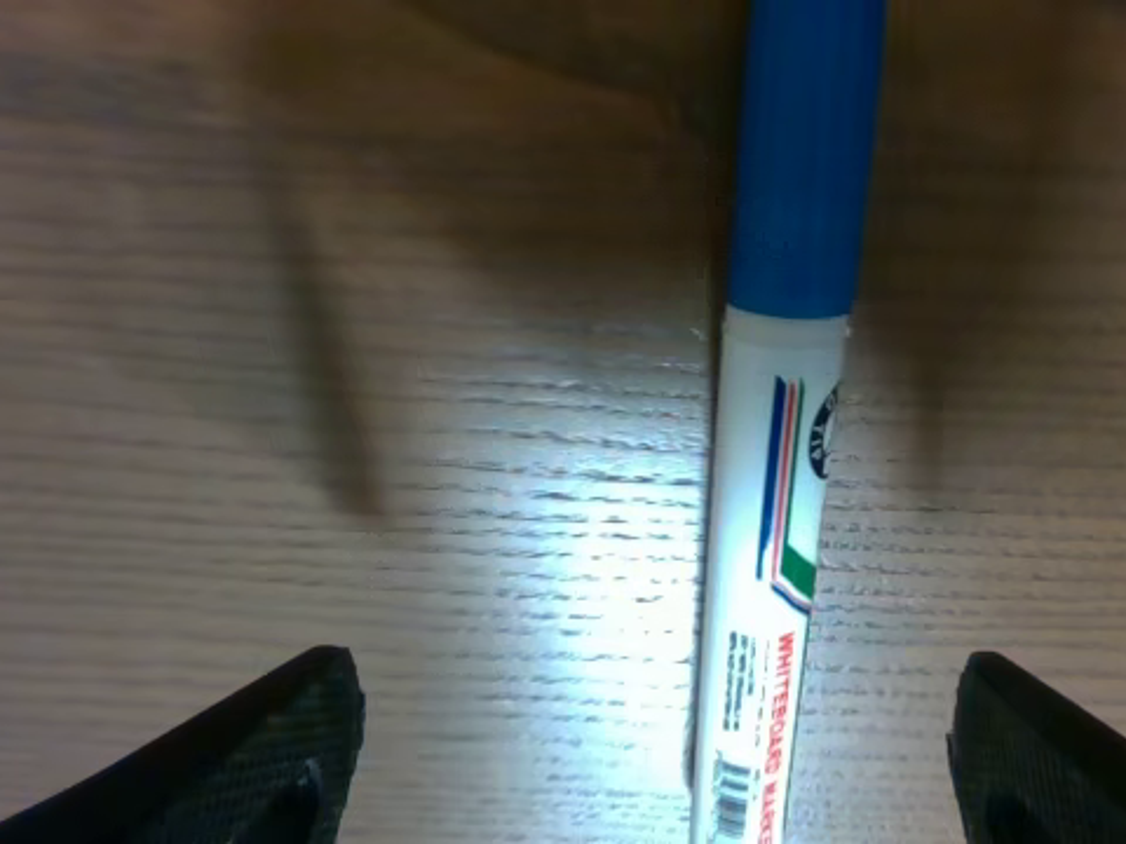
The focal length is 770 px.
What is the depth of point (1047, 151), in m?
0.09
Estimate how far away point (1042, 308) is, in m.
0.10
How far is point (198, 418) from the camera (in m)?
0.10
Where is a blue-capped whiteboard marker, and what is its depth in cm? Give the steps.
Position in the image: (749, 629)
Edges: (718, 416), (830, 425)
Size in the image = sqrt((830 - 718)^2 + (425 - 416)^2) = 112 px
Physical size ≈ 1.3 cm
Distance from the camera = focal length * physical size / size in the image = 770 * 1.3 / 112 = 8.9 cm
